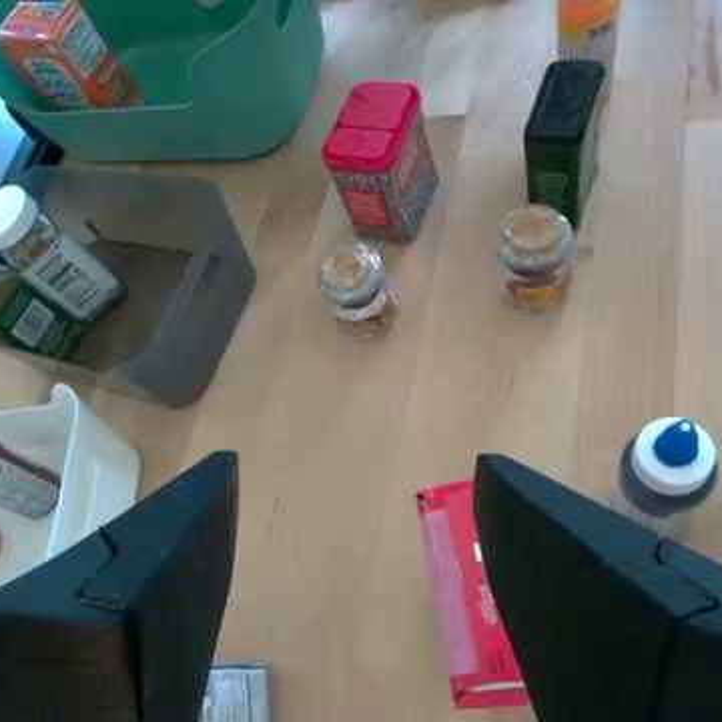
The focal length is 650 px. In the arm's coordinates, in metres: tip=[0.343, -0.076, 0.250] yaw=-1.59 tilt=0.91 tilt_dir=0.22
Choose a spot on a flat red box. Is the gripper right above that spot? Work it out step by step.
Flat red box: pixel (462, 600)
Spot straight below the gripper: (442, 612)
Error right in the picture ≈ 0.007 m
Error up in the picture ≈ 0.003 m
Picture right, in the arm's axes = (cos(yaw), sin(yaw)) = (cos(-1.59), sin(-1.59)) = (-0.019, -1.000)
Picture up, in the arm's axes = (-sin(yaw), cos(yaw)) = (1.000, -0.019)
Move = error right * picture right + error up * picture up = 0.007 * (-0.019, -1.000) + 0.003 * (1.000, -0.019) = (0.003, -0.007) m
Target = tip + move = (0.343, -0.076) + (0.003, -0.007) = (0.346, -0.083) m
Length of the move = sqrt(0.003^2 + (-0.007)^2) = 0.008 m
Lined up (within 0.02 m)? 0.008 < 0.02, so yes
